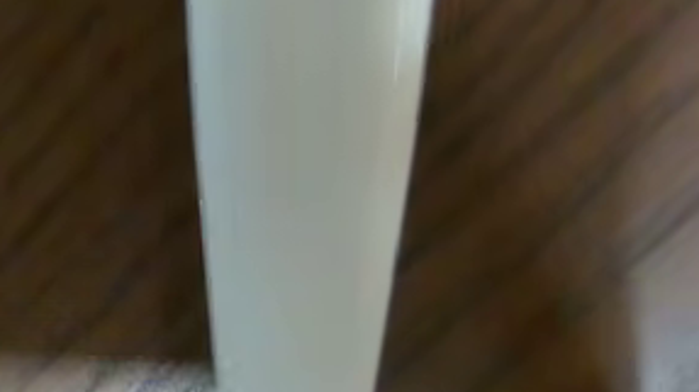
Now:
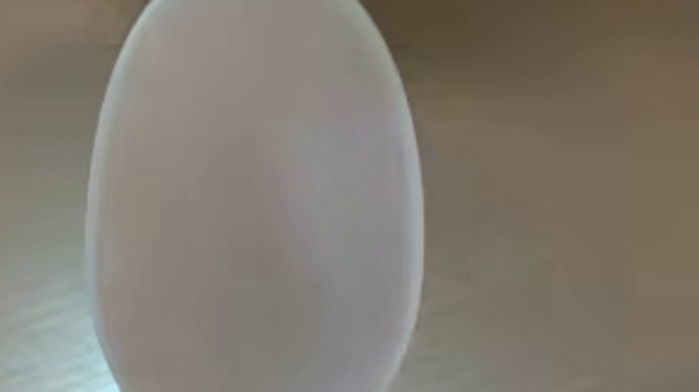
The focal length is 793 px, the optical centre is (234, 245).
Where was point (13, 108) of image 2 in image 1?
out of view
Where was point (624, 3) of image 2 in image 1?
out of view
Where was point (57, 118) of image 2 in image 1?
out of view
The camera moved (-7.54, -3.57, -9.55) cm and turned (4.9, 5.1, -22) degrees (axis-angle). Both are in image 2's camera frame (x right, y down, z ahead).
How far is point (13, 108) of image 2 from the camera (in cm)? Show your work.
In image 1: out of view, so can't triangulate
Estimated depth ≈ 17.1 cm
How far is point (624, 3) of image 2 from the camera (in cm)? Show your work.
In image 1: out of view, so can't triangulate
Estimated depth ≈ 15.8 cm
